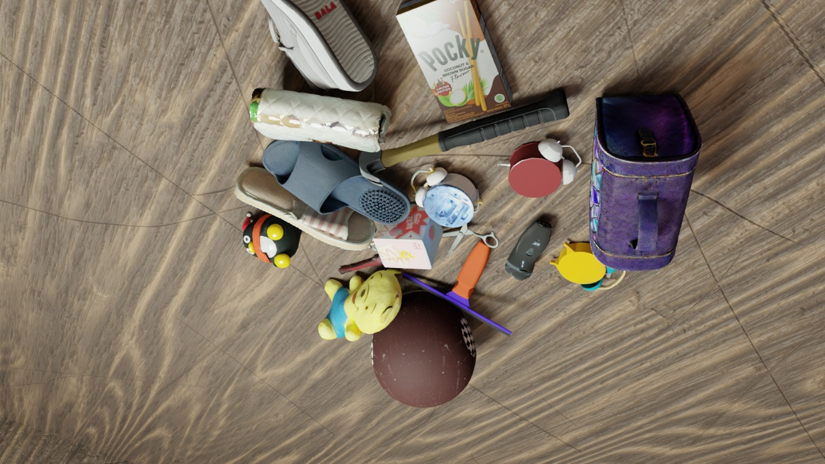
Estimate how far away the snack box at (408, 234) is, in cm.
107.1
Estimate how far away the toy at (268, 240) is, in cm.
114.5
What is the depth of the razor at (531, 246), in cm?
107.7
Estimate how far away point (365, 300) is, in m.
1.16
